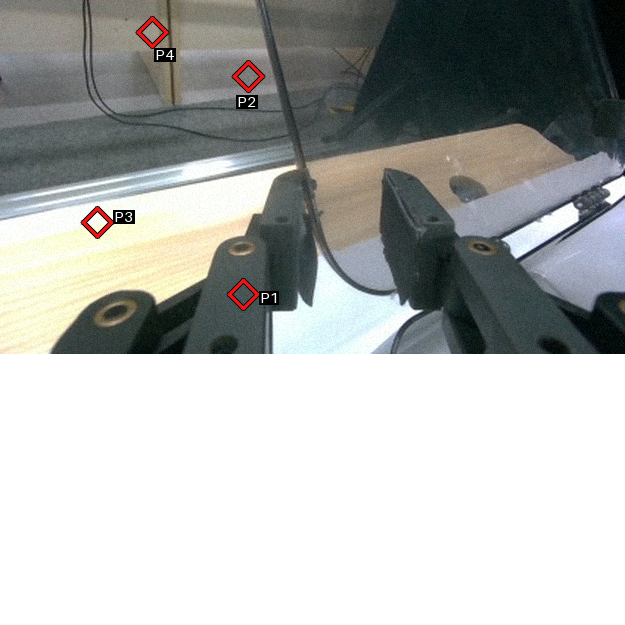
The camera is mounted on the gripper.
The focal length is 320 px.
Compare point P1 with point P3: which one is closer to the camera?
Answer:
point P1
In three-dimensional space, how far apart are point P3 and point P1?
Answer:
approximately 20.7 centimetres
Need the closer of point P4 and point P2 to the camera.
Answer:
point P4
